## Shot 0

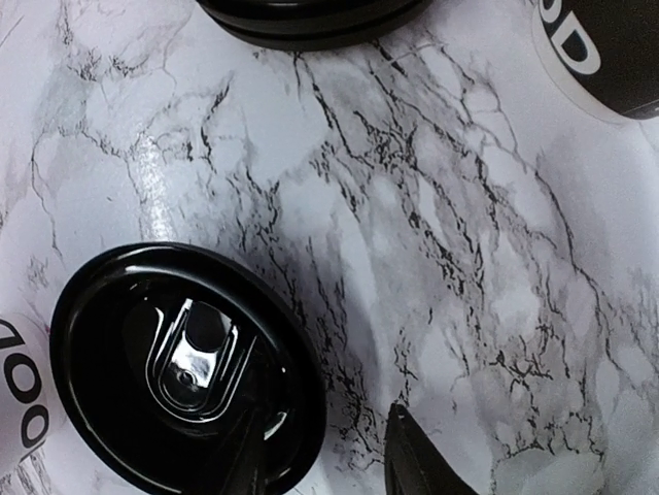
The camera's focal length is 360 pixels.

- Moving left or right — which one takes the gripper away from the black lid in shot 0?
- right
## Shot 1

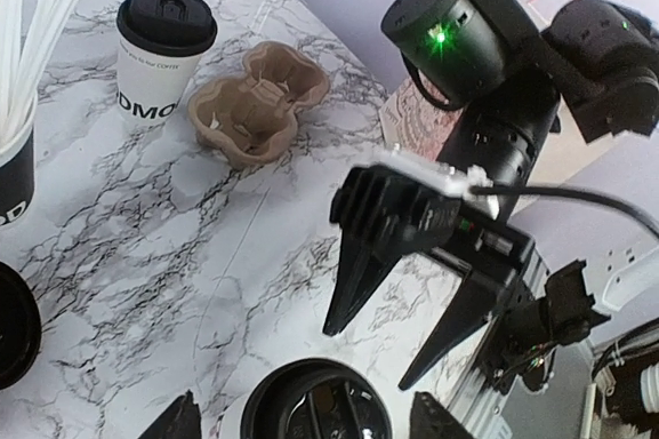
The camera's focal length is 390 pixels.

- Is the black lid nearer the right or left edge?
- left
